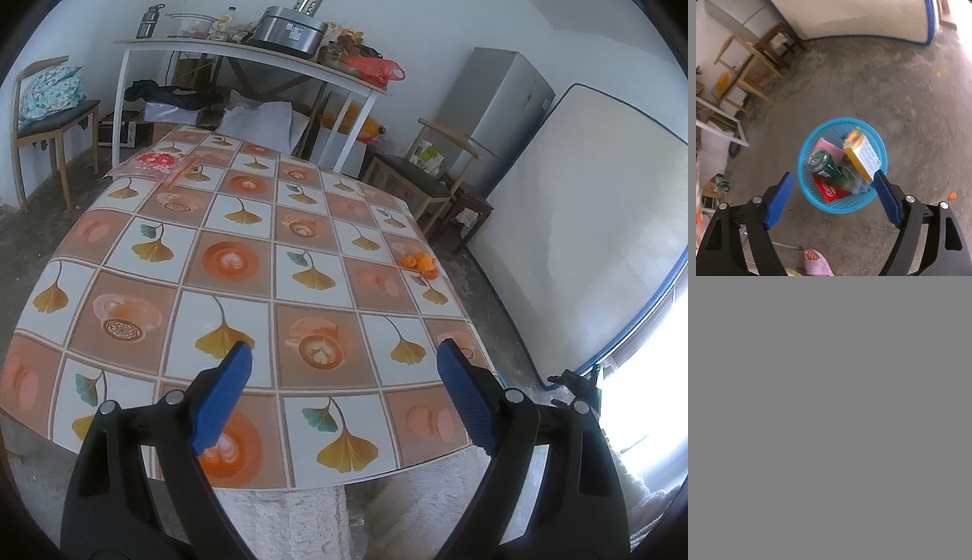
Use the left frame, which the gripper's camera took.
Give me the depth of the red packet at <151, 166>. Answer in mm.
roughly 298 millimetres

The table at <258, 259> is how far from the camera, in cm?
roughly 30.0 centimetres

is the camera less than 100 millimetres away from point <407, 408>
no

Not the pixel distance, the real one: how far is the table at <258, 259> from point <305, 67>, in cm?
roughly 85.5 centimetres

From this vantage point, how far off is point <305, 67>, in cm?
roughly 73.9 centimetres

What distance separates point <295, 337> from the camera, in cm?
roughly 24.4 centimetres

